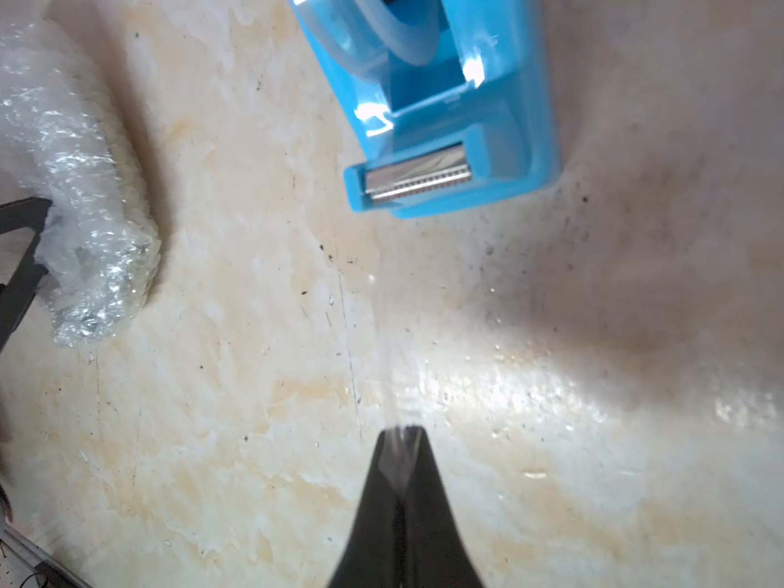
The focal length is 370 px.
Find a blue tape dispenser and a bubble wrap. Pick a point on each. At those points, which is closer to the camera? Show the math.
Blue tape dispenser: pixel (415, 75), depth ≈ 9.6 cm
Bubble wrap: pixel (41, 109), depth ≈ 17.0 cm
Depths: 9.6 < 17.0
Answer: blue tape dispenser
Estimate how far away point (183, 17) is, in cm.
16.9
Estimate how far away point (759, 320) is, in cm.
9.1
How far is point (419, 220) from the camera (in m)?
0.13
